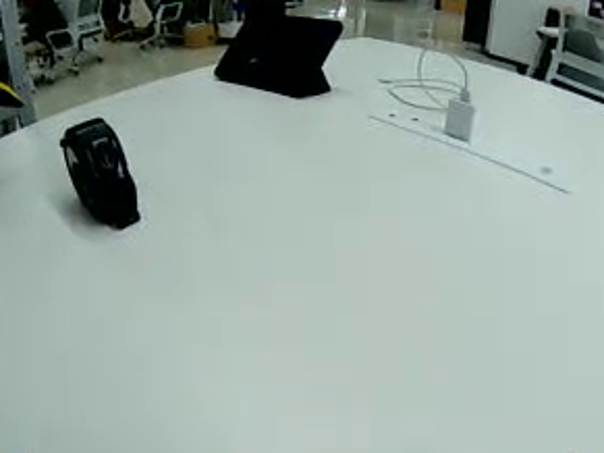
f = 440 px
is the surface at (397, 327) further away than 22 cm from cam yes
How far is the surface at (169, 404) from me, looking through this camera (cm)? Its depth is about 23.3 cm.
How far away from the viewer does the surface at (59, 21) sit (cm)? Roughly 380.0 cm from the viewpoint.
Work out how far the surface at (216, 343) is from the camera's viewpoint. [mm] The depth is 274 mm.
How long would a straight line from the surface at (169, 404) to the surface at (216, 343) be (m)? Straight line: 0.054 m.
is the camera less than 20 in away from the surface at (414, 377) yes
